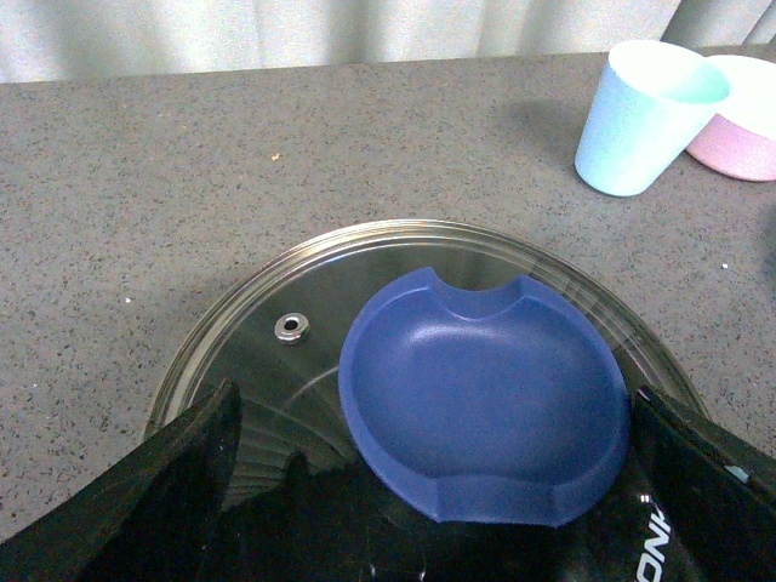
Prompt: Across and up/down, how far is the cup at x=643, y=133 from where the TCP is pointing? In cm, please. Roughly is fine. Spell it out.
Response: Right by fifteen centimetres / up by one centimetre

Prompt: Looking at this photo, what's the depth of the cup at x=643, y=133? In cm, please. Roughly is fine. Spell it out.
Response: Thirty centimetres

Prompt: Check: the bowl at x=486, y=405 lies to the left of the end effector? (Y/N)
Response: N

